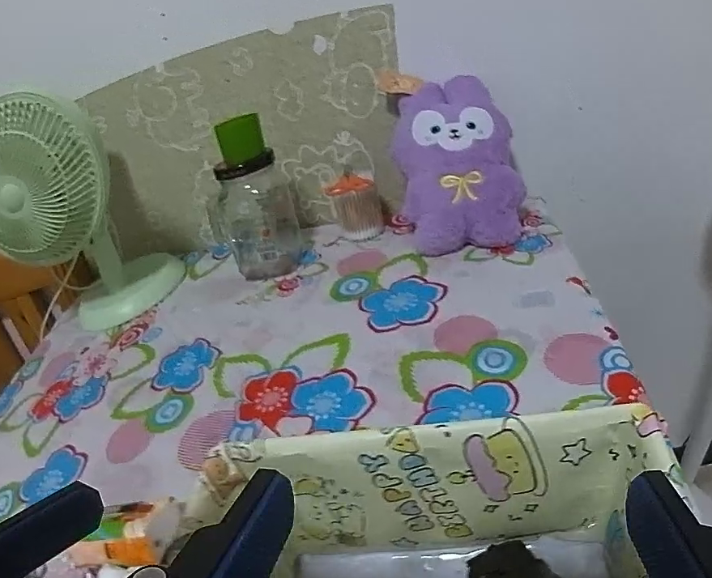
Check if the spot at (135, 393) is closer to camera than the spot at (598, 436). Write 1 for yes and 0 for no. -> 0
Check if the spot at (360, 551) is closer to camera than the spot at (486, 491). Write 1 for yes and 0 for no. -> 0
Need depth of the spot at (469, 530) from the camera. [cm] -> Approximately 21.1 centimeters.
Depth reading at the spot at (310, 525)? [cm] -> It's 22.6 centimeters away.
